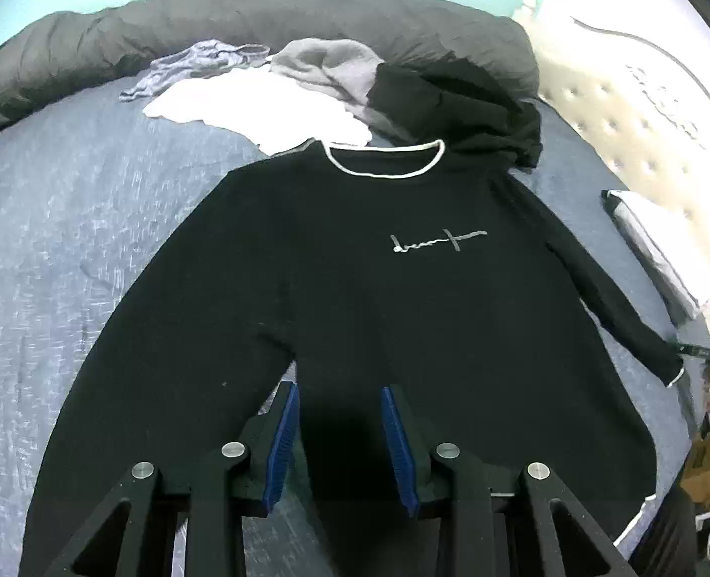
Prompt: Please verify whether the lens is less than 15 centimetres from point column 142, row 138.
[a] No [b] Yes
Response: [a]

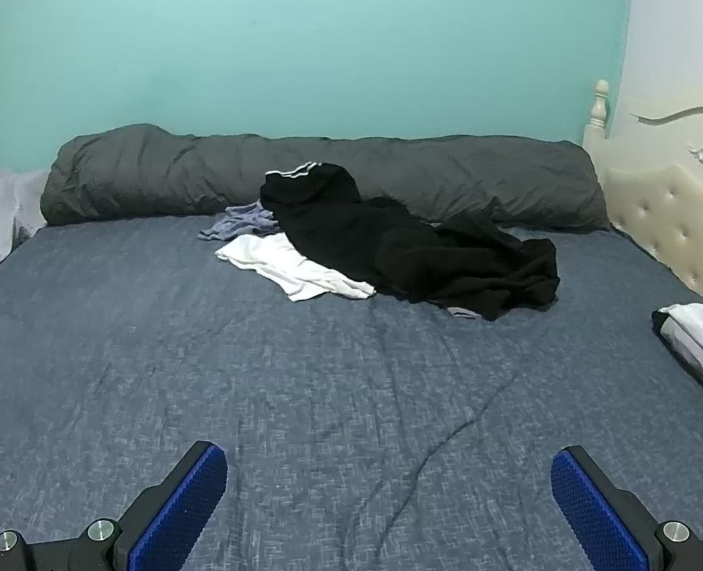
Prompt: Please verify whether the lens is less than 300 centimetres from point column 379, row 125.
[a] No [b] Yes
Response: [b]

